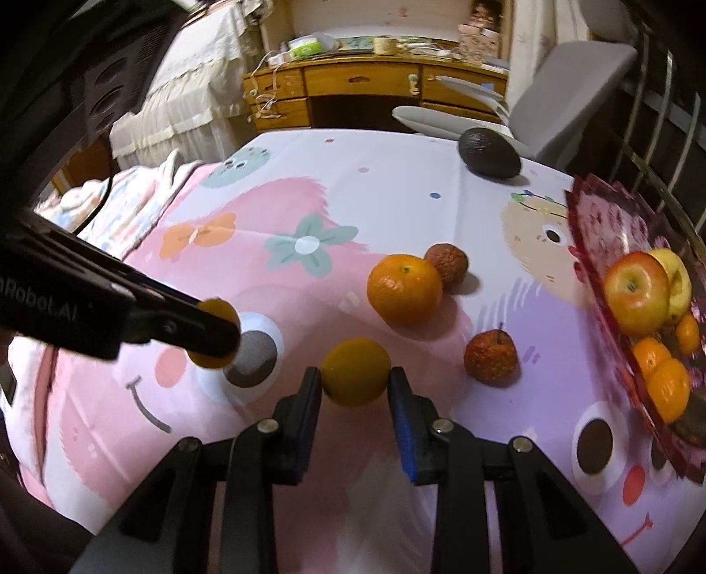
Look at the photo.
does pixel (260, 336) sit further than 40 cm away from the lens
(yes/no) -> no
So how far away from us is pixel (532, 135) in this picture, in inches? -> About 16.8 in.
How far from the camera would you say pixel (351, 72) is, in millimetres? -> Roughly 776 mm from the viewpoint.
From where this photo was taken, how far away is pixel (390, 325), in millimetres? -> About 172 mm.
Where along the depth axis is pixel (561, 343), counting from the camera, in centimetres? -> Estimated at 15.0 cm.
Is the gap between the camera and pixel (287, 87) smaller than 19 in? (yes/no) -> no
